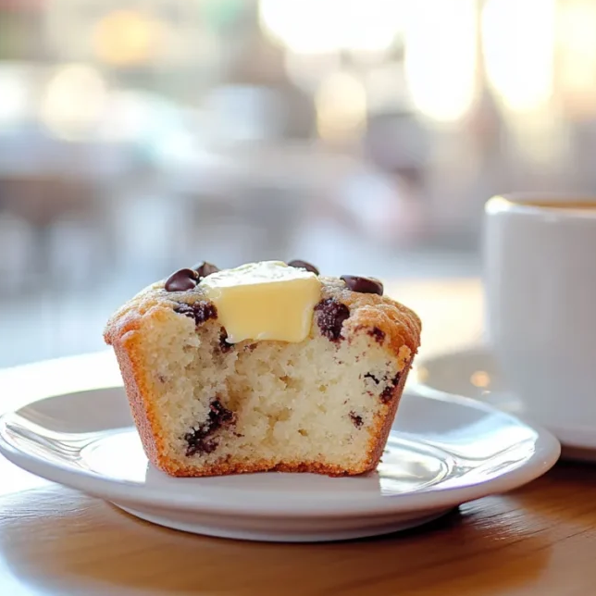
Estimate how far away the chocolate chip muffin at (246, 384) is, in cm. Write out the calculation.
Edge pixels: (103, 338), (419, 338)
True size ≈ 7.8 cm
Apparent size = 419 - 103 = 316 px
Focal length ≈ 2120 px
Distance = focal length · true size / apparent size = 2120 · 7.8 / 316 = 52.3 cm
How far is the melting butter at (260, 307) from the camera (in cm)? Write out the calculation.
Edge pixels: (198, 286), (321, 286)
True size ≈ 3.0 cm
Apparent size = 321 - 198 = 123 px
Distance = focal length · true size / apparent size = 2120 · 3.0 / 123 = 51.7 cm
